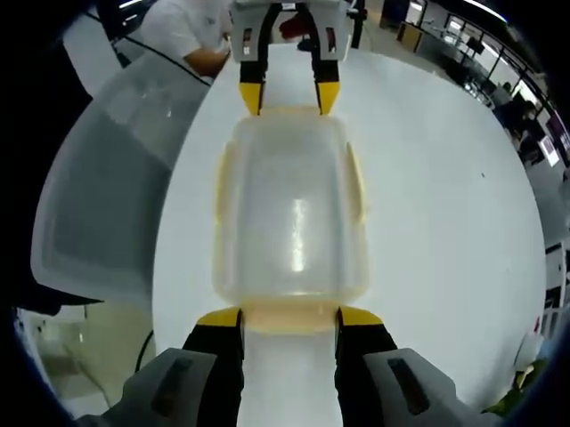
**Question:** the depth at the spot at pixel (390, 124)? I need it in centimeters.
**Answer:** It's 26.1 cm away.

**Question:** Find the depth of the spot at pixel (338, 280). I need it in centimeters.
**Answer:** 15.2 cm or so.

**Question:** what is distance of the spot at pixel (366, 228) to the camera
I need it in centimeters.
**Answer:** Somewhere near 20.3 cm.

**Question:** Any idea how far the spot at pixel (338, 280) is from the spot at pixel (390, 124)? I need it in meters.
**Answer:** ~0.275 m

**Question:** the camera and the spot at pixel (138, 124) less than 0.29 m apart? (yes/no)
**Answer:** No.

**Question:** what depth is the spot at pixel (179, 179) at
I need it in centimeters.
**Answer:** It's roughly 22.9 cm from the lens.

